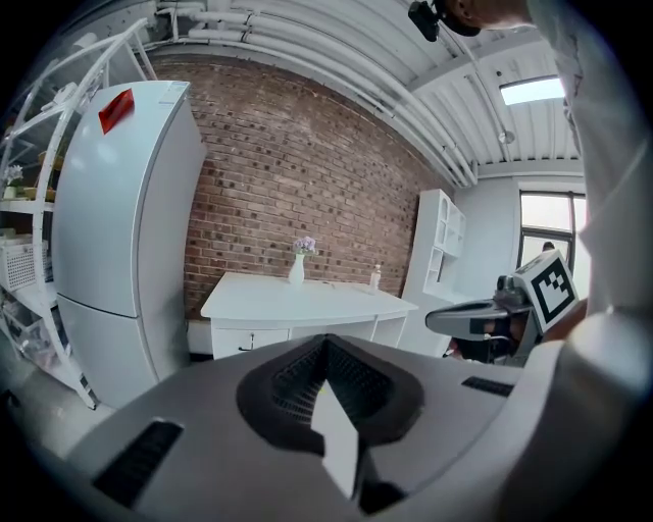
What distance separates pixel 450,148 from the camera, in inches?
55.2 inches
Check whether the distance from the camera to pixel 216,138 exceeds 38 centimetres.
yep
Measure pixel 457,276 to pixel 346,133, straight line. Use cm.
257.0 centimetres
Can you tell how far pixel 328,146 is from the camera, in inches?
44.5 inches
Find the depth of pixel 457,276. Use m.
2.057 metres
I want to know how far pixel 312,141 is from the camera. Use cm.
106.7 centimetres
